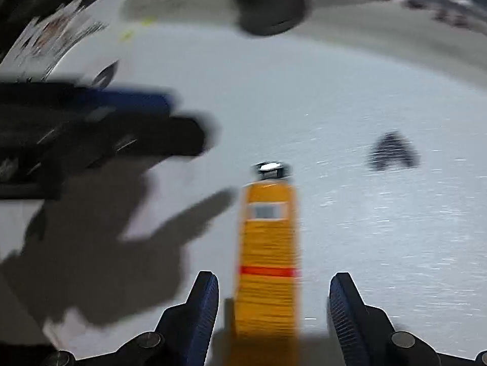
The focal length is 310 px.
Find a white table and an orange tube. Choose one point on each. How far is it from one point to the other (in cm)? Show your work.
White table: pixel (449, 233), depth ≈ 13.9 cm
Orange tube: pixel (269, 258), depth ≈ 15.4 cm
Gap across the image ≈ 9.1 cm
Depth gap = 15.4 - 13.9 = 1.5 cm
Distance = √(gap across the image² + depth gap²) = √(9.1² + 1.5²) = 9.2 cm
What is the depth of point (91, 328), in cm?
17.2
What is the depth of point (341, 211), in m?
0.16
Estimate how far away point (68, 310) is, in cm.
18.1
